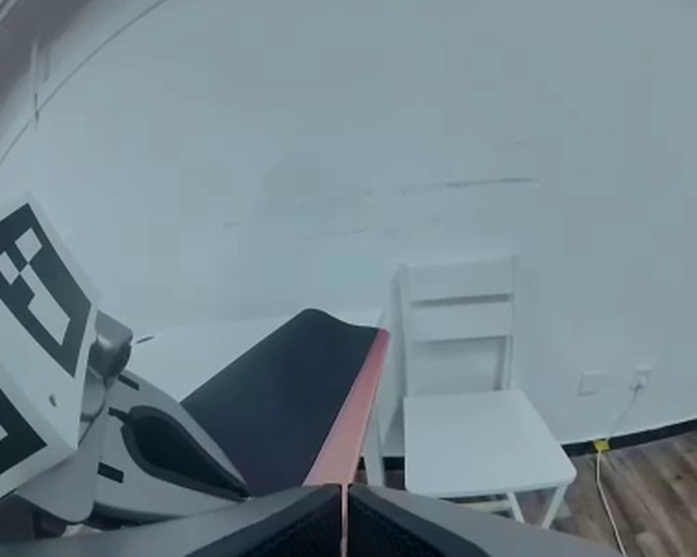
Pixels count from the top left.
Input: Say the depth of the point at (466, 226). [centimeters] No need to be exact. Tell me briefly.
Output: The point at (466, 226) is at a depth of 78cm.
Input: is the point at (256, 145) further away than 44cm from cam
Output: yes
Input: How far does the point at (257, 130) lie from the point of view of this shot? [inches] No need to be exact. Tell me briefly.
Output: The point at (257, 130) appears at a camera distance of 33in.
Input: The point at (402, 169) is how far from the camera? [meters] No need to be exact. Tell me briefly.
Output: From the lens, the point at (402, 169) is about 0.79m away.
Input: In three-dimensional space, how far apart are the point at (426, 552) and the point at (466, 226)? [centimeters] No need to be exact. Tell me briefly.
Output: The point at (426, 552) and the point at (466, 226) are 83cm apart.
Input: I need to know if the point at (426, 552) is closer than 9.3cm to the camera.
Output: yes
